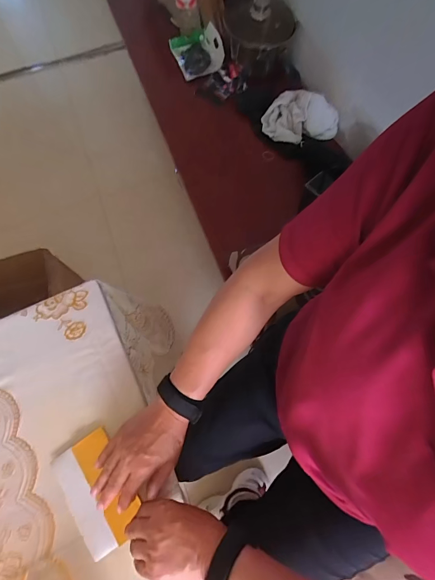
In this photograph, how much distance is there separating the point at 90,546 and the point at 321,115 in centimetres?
93.5

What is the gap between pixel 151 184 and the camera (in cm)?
122.6

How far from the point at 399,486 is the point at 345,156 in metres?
0.87

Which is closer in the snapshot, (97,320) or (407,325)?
(407,325)

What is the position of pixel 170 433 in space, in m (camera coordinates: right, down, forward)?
(-0.059, 0.181, 0.418)

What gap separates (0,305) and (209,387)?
713mm

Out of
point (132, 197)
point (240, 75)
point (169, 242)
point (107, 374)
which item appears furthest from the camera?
point (169, 242)

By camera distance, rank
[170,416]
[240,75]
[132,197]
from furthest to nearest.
[132,197] → [240,75] → [170,416]

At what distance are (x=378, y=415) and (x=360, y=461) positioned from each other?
0.153 feet

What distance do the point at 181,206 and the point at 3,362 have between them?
934 millimetres

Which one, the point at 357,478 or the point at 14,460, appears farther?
the point at 14,460

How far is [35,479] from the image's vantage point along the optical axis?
45.0 centimetres

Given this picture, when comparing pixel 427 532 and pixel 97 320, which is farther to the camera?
pixel 97 320

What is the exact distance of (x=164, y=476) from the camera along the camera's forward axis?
42.5 centimetres

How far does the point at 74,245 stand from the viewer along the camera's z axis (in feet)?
4.42

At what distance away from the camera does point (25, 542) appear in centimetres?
42.2

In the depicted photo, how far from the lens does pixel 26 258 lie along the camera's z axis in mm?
785

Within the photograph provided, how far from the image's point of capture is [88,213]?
4.199 feet

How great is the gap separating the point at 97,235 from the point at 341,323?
1241 millimetres

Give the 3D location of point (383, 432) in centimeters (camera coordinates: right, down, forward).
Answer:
(11.6, 10.0, 23.2)

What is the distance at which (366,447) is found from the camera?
0.24 meters

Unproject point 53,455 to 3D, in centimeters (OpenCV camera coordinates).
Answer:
(-22.4, 22.7, 45.6)

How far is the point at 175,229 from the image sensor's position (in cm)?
139.6
